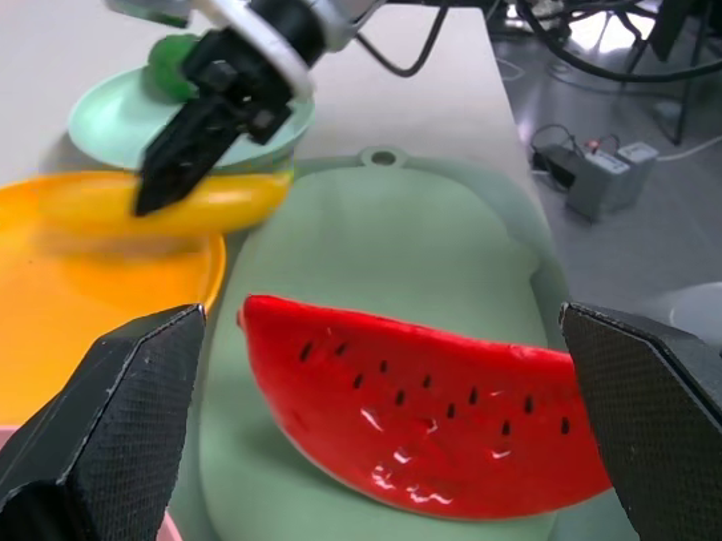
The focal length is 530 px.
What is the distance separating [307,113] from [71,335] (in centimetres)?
24.2

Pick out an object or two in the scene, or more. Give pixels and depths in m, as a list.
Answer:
- mint plate (111, 108): 0.431 m

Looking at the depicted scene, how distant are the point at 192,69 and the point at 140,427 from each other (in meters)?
0.24

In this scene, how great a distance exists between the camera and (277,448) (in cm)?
22.7

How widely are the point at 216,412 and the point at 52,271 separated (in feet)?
0.48

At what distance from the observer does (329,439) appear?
20.1 cm

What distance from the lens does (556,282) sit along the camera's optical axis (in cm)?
31.4

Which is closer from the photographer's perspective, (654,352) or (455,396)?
(654,352)

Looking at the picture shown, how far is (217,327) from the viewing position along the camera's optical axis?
0.888 feet

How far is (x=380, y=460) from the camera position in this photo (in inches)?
7.92

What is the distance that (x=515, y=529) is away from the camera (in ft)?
0.68

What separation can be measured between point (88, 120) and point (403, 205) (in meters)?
0.26

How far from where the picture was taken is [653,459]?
0.07 meters

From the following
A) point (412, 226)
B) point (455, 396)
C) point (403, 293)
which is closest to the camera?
point (455, 396)

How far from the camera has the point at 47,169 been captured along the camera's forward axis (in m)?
0.38

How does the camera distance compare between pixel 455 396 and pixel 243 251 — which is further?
pixel 243 251

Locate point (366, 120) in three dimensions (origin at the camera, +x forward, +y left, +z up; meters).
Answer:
(0.442, -0.004, 0.126)

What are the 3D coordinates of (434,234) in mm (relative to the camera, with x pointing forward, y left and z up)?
(336, -46, 23)
